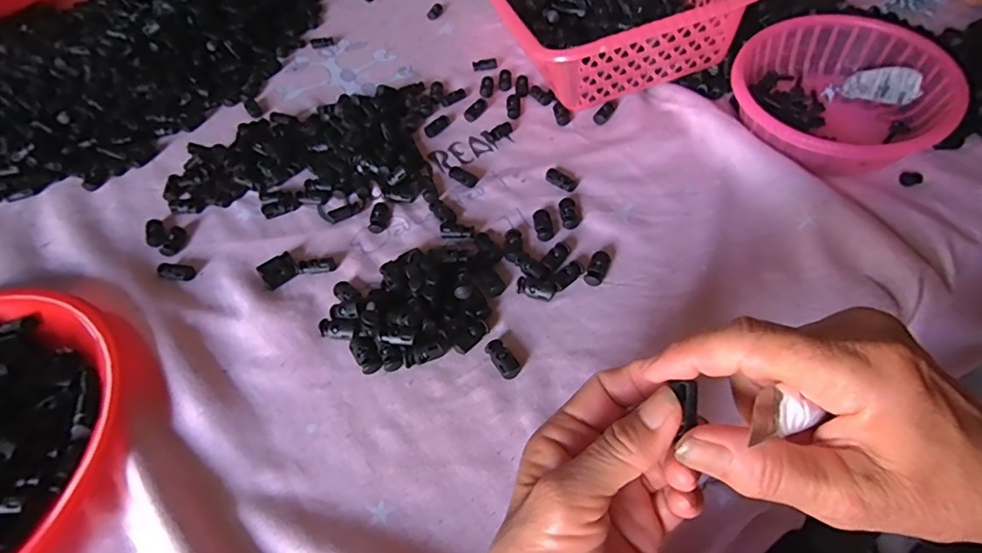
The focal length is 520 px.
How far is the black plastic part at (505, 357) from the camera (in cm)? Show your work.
Opposite edges: (490, 341), (516, 376)
Physical span: about 2.9 cm
Apparent span = sqrt((516 - 490)^2 + (376 - 341)^2) = 44 px
Depth = focal length * physical span / apparent span = 520 * 2.9 / 44 = 34.3 cm
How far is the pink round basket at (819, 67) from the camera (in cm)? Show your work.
Opposite edges: (733, 95), (969, 95)
Physical span: about 20.7 cm
Apparent span = 969 - 733 = 236 px
Depth = focal length * physical span / apparent span = 520 * 20.7 / 236 = 45.6 cm
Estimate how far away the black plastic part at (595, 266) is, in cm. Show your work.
Opposite edges: (605, 251), (590, 285)
Physical span: about 2.8 cm
Apparent span = sqrt((605 - 590)^2 + (285 - 251)^2) = 37 px
Depth = focal length * physical span / apparent span = 520 * 2.8 / 37 = 39.4 cm
